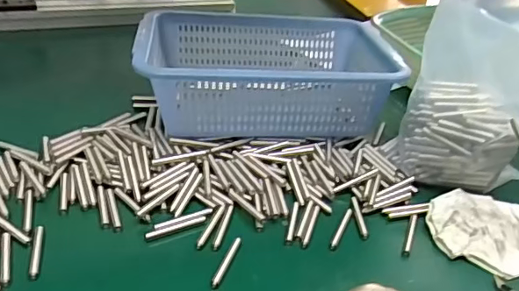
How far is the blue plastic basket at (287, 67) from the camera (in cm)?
66.5
